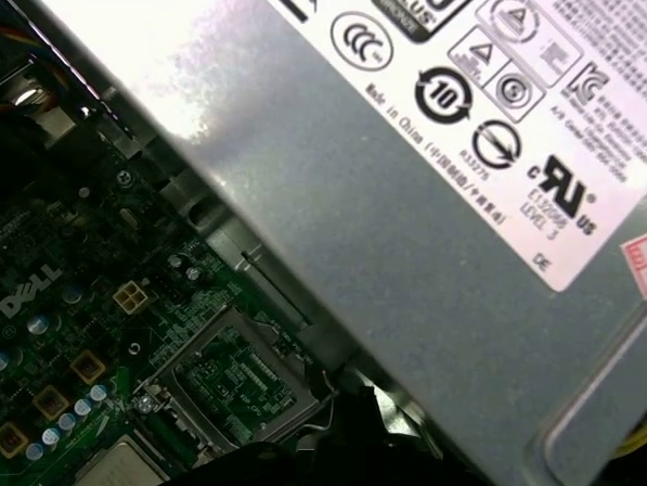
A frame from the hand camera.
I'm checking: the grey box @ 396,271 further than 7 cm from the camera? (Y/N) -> N
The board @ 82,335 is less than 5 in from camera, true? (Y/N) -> N
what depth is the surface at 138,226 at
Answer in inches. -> 7.1 in
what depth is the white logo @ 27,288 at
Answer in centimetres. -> 17.4 cm
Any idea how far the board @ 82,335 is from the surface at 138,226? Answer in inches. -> 1.9 in
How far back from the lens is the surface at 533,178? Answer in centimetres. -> 4.9 cm
